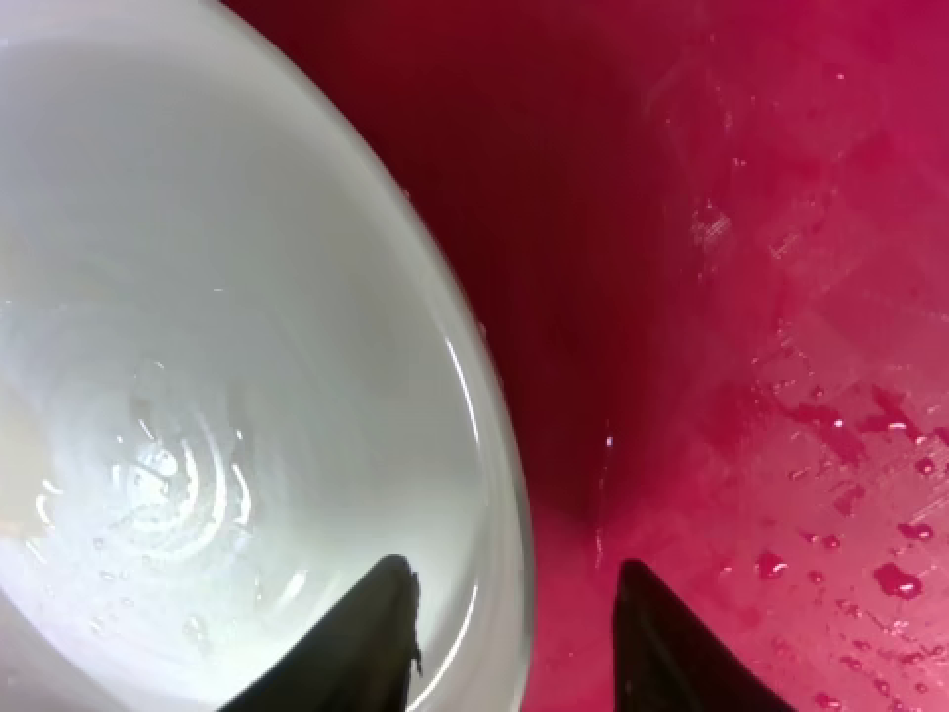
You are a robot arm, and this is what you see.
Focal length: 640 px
> How far would my fingertips travel in a straight line to get to the white plate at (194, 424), in cm? Tell me briefly.
Distance is 7.4 centimetres.
